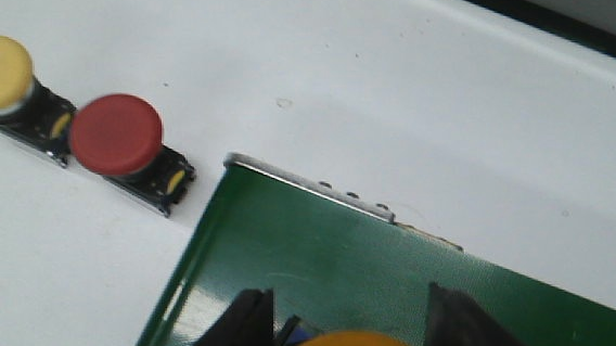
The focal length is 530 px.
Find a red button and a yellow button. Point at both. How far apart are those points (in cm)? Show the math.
Red button: pixel (116, 129), depth ≈ 22.9 cm
Yellow button: pixel (15, 59), depth ≈ 23.5 cm
Difference across the image ≈ 5.6 cm
Depth difference = 23.5 - 22.9 = 0.6 cm
Distance = √(difference across the image² + depth difference²) = √(5.6² + 0.6²) = 5.6 cm
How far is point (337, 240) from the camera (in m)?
0.23
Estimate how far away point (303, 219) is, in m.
0.23
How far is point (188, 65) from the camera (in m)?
0.32
